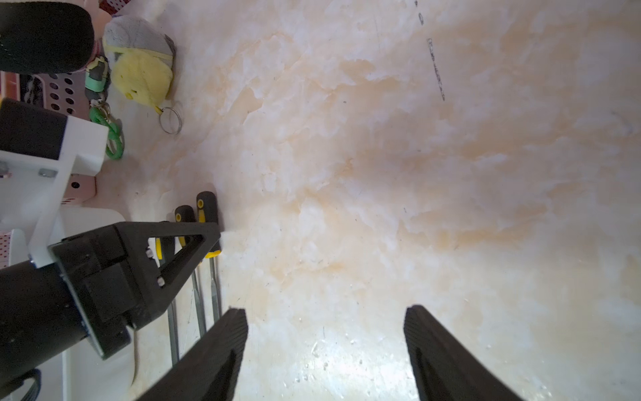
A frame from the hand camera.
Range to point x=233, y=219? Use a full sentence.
Measured from the camera, point x=233, y=219 is 224 mm away.
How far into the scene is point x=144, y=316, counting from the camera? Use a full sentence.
Point x=144, y=316 appears at a camera distance of 150 mm.
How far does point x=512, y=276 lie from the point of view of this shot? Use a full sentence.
Along the camera's viewing axis, point x=512, y=276 is 133 mm out.
